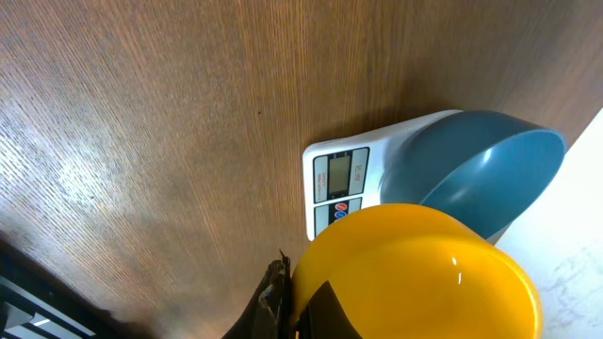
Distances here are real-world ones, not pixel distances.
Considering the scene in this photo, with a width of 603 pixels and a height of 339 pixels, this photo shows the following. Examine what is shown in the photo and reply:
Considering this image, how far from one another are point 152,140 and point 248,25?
0.110m

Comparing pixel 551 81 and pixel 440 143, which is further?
pixel 551 81

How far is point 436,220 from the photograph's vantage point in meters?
0.093

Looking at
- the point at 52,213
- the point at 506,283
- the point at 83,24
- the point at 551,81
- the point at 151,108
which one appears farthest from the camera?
the point at 551,81

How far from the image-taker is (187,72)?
0.673 feet

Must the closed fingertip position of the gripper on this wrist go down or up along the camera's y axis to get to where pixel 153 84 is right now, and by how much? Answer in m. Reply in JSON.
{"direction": "up", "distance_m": 0.091}

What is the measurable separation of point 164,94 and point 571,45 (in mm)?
418

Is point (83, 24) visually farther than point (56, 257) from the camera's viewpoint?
No

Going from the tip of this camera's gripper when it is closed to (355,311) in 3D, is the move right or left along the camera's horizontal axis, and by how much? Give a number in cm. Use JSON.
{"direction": "right", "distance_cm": 2.0}

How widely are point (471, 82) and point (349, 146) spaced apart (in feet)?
0.500

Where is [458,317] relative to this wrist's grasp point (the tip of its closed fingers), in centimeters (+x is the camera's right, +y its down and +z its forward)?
(5.5, 1.7, 0.9)

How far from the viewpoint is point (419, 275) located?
104 mm

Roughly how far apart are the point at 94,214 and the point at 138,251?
0.068m

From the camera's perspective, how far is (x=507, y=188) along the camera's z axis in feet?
1.066

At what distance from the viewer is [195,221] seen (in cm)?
30.4

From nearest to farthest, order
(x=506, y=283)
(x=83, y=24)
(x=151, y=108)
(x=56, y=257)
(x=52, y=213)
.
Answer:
(x=506, y=283), (x=83, y=24), (x=151, y=108), (x=52, y=213), (x=56, y=257)

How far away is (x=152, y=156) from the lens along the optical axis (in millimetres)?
238

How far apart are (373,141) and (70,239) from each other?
0.283m

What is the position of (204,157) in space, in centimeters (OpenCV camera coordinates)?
(-8.2, -1.0, 25.6)

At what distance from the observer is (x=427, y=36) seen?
0.839 feet

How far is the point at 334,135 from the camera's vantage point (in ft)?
0.964

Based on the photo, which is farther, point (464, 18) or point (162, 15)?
point (464, 18)

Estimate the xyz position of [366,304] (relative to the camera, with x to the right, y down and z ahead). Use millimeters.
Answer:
(22, 47, 107)

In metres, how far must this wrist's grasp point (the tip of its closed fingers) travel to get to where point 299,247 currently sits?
0.319

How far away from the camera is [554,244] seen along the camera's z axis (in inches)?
23.42

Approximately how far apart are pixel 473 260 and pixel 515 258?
2.484ft

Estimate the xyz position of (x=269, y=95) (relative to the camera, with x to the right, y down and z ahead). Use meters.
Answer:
(-0.025, -0.058, 0.239)
